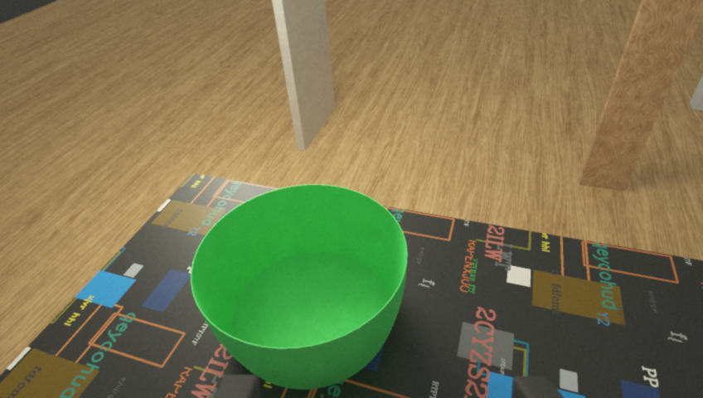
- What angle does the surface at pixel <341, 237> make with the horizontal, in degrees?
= 77
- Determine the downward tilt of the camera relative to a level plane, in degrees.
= 41
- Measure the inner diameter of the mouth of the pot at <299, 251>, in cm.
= 19.4
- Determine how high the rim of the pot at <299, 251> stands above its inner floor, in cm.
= 9.2
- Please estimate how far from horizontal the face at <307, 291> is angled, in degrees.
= 0
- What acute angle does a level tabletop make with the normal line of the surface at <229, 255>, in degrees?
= 8
